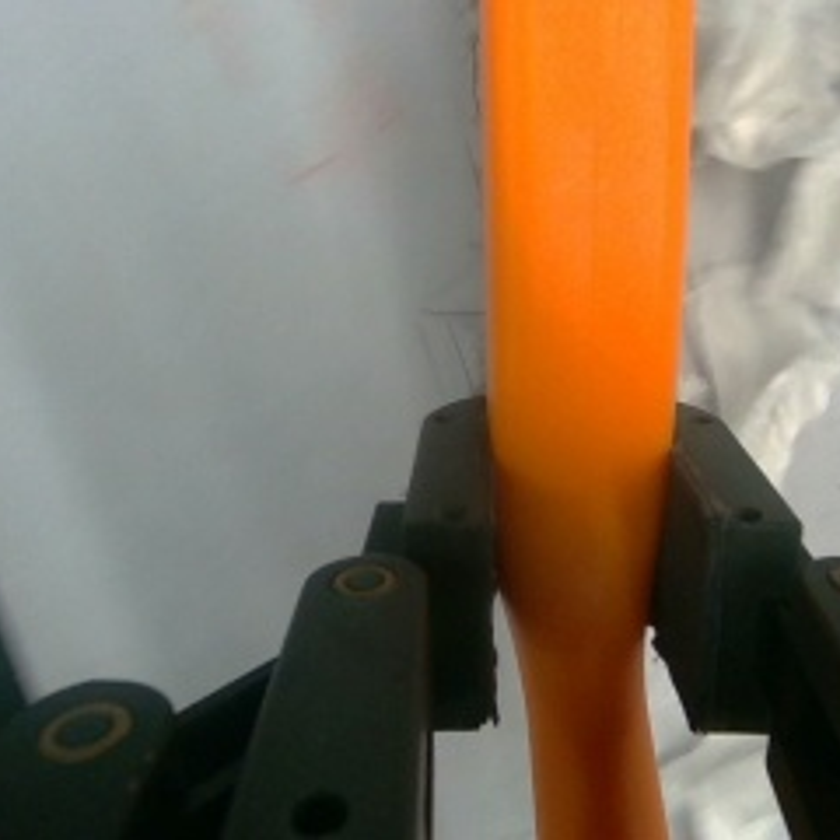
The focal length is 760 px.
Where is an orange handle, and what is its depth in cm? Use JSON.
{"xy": [586, 64], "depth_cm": 7.6}
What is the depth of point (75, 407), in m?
0.157
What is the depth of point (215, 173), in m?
0.154
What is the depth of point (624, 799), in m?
0.096
